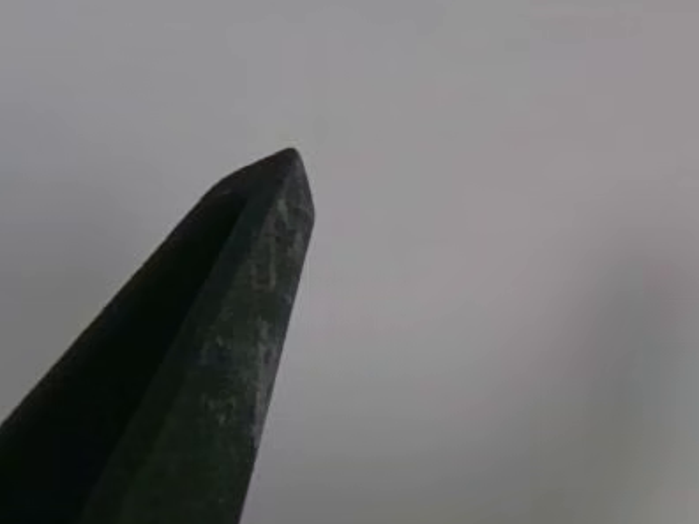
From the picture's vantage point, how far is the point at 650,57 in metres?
0.23

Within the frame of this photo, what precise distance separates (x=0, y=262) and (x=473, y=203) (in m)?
0.09

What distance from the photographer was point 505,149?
22.9 centimetres

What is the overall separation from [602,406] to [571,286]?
0.02 meters

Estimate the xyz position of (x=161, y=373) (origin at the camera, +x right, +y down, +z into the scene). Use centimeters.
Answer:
(-1.3, 0.8, 9.1)

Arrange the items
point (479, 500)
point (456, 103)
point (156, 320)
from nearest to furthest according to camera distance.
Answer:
point (156, 320), point (479, 500), point (456, 103)

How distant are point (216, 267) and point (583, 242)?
131mm

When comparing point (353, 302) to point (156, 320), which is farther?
point (353, 302)

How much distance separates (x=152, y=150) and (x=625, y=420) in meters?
0.11

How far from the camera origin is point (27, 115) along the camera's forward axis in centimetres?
25.6

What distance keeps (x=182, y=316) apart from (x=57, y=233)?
15.6 cm

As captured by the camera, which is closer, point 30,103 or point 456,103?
point 456,103

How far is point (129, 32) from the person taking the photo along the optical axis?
25.6cm

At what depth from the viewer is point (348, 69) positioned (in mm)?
242

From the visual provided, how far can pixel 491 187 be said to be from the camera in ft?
0.75

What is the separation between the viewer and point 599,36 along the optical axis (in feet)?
0.76

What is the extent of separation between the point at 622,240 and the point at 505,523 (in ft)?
0.19

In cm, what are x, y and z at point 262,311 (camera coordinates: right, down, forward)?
(-0.7, 0.5, 11.0)

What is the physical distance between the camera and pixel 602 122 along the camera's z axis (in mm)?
226

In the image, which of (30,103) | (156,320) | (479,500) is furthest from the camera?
(30,103)

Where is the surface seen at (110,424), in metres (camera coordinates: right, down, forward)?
(-0.016, 0.012, 0.088)

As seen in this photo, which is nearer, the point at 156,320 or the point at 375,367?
the point at 156,320

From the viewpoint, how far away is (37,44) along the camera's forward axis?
0.854 ft
